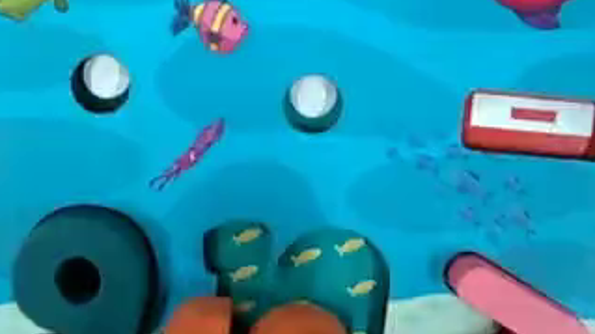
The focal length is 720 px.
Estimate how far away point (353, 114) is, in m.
0.156
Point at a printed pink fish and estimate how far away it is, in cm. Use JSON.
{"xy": [219, 23], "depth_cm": 15.2}
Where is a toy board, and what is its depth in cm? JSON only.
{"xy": [368, 84], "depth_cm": 15.5}
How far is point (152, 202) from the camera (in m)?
0.156
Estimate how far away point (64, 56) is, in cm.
15.2
